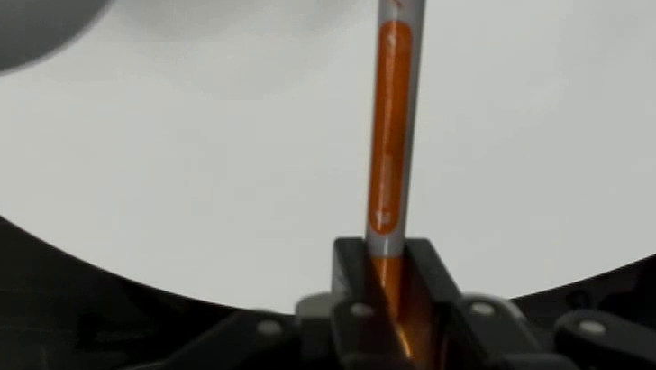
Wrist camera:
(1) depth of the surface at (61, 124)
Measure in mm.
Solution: around 360 millimetres
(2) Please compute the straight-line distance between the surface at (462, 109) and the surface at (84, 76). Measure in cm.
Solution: around 20.8 centimetres
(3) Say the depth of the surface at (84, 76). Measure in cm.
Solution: around 33.9 centimetres
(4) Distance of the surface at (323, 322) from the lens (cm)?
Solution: around 13.1 centimetres
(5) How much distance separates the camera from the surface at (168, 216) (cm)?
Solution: around 42.3 centimetres
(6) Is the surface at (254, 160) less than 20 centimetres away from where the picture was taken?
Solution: no
